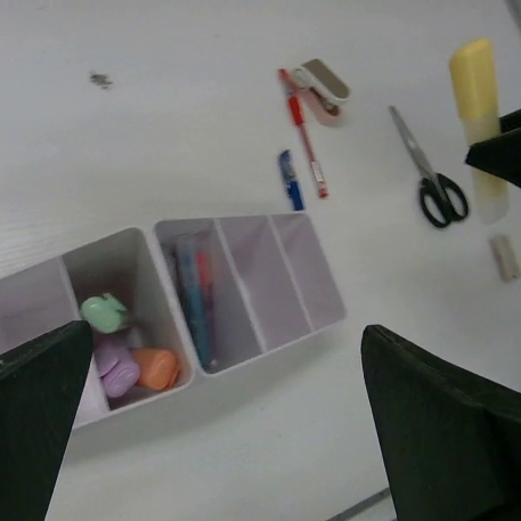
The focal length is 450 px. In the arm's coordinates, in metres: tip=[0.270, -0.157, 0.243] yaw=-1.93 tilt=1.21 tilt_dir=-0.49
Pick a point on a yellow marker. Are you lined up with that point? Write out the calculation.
Yellow marker: pixel (471, 63)
Spot straight below the gripper: (165, 366)
Error right in the image ≈ 0.151 m
Error up in the image ≈ 0.171 m
Image right, in the arm's axes = (cos(yaw), sin(yaw)) = (cos(-1.93), sin(-1.93)) = (-0.352, -0.936)
Image up, in the arm's axes = (-sin(yaw), cos(yaw)) = (0.936, -0.352)
Move = error right × image right + error up × image up = 0.151 × (-0.352, -0.936) + 0.171 × (0.936, -0.352) = (0.107, -0.202) m
Target = tip + move = (0.270, -0.157) + (0.107, -0.202) = (0.377, -0.359) m
Length of the move = √(0.107² + (-0.202)²) = 0.229 m
Lined up (within 0.02 m)? 0.229 ≥ 0.02, so no
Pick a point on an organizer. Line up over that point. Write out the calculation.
Organizer: pixel (276, 295)
Spot straight below the gripper: (165, 366)
Error right in the image ≈ 0.092 m
Error up in the image ≈ 0.065 m
Image right, in the arm's axes = (cos(yaw), sin(yaw)) = (cos(-1.93), sin(-1.93)) = (-0.352, -0.936)
Image up, in the arm's axes = (-sin(yaw), cos(yaw)) = (0.936, -0.352)
Move = error right × image right + error up × image up = 0.092 × (-0.352, -0.936) + 0.065 × (0.936, -0.352) = (0.028, -0.109) m
Target = tip + move = (0.270, -0.157) + (0.028, -0.109) = (0.298, -0.266) m
Length of the move = √(0.028² + (-0.109)²) = 0.113 m
Lined up to begin with (within 0.02 m)? 0.113 ≥ 0.02, so no
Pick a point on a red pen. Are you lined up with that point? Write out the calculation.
Red pen: pixel (289, 86)
Spot straight below the gripper: (165, 366)
Error right in the image ≈ 0.131 m
Error up in the image ≈ 0.312 m
Image right, in the arm's axes = (cos(yaw), sin(yaw)) = (cos(-1.93), sin(-1.93)) = (-0.352, -0.936)
Image up, in the arm's axes = (-sin(yaw), cos(yaw)) = (0.936, -0.352)
Move = error right × image right + error up × image up = 0.131 × (-0.352, -0.936) + 0.312 × (0.936, -0.352) = (0.246, -0.232) m
Target = tip + move = (0.270, -0.157) + (0.246, -0.232) = (0.516, -0.389) m
Length of the move = √(0.246² + (-0.232)²) = 0.338 m
Lined up (within 0.02 m)? 0.338 ≥ 0.02, so no
